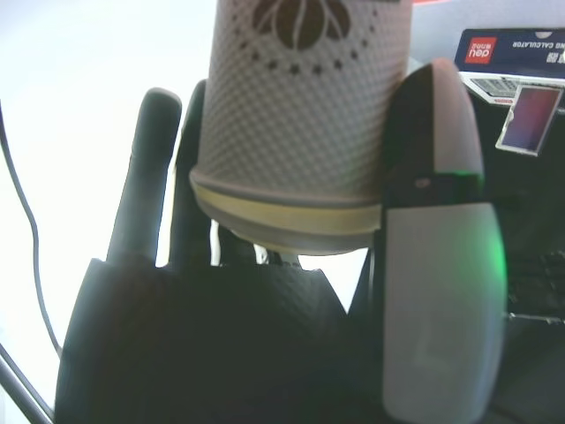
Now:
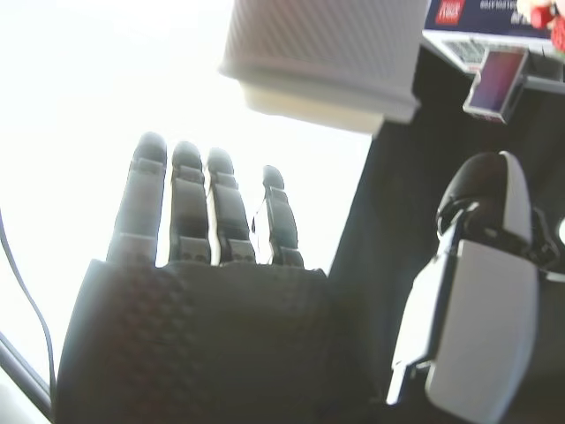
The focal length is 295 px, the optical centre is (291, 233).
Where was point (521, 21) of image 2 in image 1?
[557, 60]
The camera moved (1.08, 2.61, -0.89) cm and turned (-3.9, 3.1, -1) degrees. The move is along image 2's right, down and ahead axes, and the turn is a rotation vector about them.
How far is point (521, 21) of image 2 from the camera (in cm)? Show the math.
Same point in image 1: (557, 60)
Lens distortion: too large to triangulate
Estimated depth ≈ 22.5 cm
